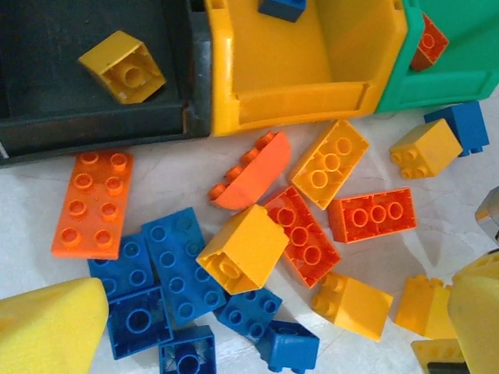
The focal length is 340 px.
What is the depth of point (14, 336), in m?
0.062
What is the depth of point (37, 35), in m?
0.209
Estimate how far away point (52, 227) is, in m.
0.202
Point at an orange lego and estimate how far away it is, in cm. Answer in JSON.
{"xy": [93, 208], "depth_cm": 18.9}
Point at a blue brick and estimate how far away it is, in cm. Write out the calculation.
Position in the image: (138, 325)
Edge pixels: (130, 294), (144, 348)
Size in pixels = √((144 - 130)² + (348 - 294)²) = 56 px
True size ≈ 3.1 cm
Depth = focal length · true size / size in pixels = 340 · 3.1 / 56 = 18.8 cm
